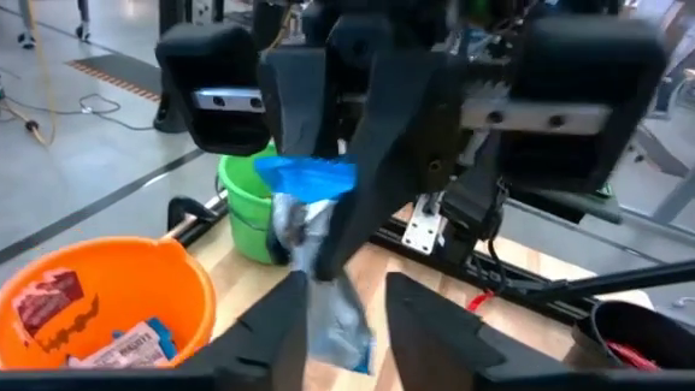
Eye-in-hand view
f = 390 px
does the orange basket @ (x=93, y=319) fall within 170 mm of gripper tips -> no
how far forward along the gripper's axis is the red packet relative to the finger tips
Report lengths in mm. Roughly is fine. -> That'd be 206 mm.
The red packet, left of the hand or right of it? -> Left, I think.
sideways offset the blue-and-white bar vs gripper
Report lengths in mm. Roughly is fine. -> 188 mm to the left or so.
